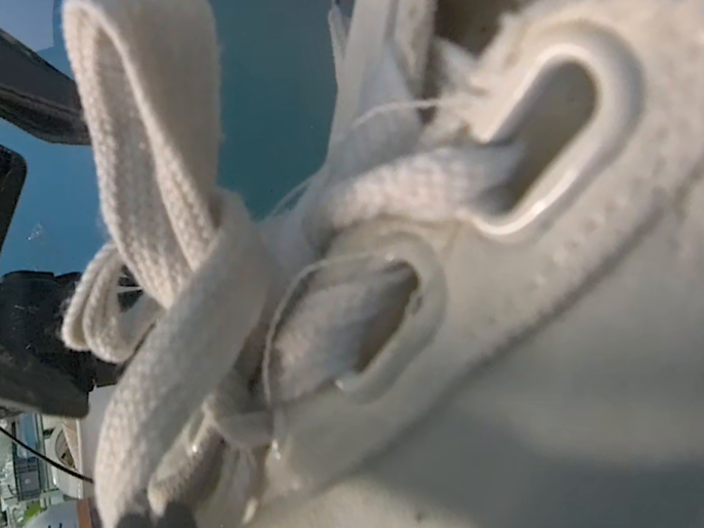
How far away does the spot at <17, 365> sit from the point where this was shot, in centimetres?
17.2

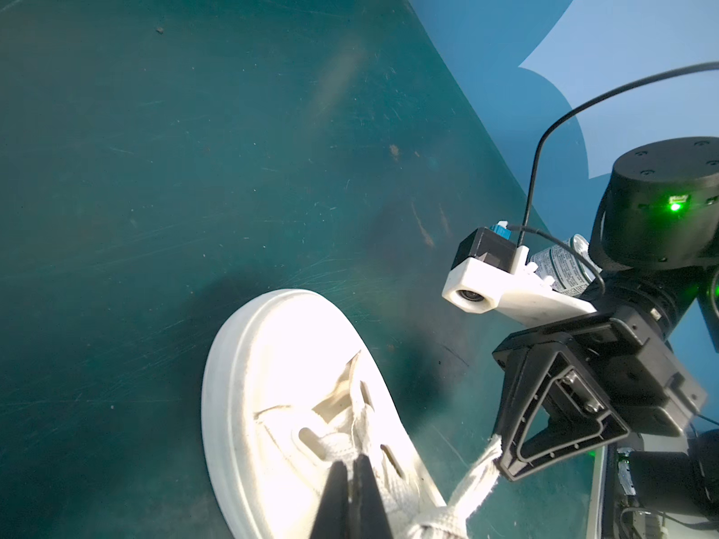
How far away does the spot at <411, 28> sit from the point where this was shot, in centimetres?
49.6

